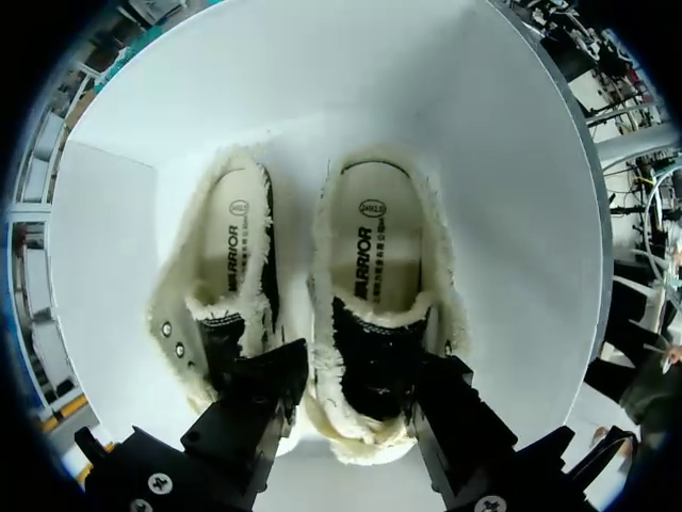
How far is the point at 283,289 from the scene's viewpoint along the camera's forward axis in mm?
176

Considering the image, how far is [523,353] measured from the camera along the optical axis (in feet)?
0.647

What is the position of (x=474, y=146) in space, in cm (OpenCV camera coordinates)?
(12.6, -11.5, 17.6)

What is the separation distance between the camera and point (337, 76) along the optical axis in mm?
167

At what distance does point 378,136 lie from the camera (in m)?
0.171

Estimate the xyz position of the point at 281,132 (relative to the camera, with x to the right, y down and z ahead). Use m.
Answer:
(-0.057, -0.112, 0.166)

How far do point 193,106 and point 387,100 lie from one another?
0.205m

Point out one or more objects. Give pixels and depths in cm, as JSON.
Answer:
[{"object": "white shoebox", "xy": [512, 192], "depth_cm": 18.1}]

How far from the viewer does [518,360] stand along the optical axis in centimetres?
19.7

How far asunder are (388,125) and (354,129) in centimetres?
3.1

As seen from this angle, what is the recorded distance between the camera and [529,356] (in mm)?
199

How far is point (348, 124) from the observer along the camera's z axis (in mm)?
169

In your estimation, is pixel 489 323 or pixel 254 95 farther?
pixel 489 323

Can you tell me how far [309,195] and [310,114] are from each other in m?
0.078

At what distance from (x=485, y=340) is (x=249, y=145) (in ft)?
0.962

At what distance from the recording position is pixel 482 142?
0.176 m
